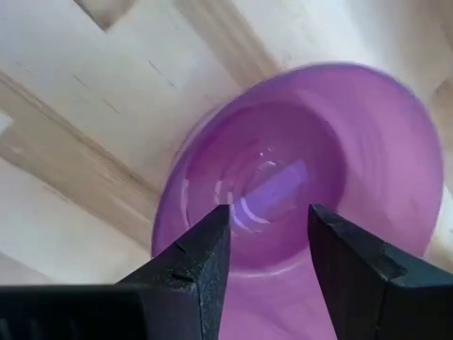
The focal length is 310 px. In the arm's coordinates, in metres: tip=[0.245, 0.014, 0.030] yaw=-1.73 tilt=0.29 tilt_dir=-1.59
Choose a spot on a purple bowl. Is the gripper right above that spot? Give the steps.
Purple bowl: at (323, 140)
Spot straight below the gripper: (243, 181)
Gap right in the image: about 0.044 m
Gap up in the image: about 0.016 m
Image right, in the arm's axes = (cos(yaw), sin(yaw)) = (cos(-1.73), sin(-1.73)) = (-0.159, -0.987)
Image up, in the arm's axes = (-sin(yaw), cos(yaw)) = (0.987, -0.159)
Move = gap right * image right + gap up * image up = 0.044 * (-0.159, -0.987) + 0.016 * (0.987, -0.159) = (0.009, -0.046) m
Goal = tip + move = (0.245, 0.014) + (0.009, -0.046) = (0.254, -0.032) m
Distance to move = sqrt(0.009^2 + (-0.046)^2) = 0.047 m
Lined up (within 0.02 m)? 0.047 >= 0.02, so no
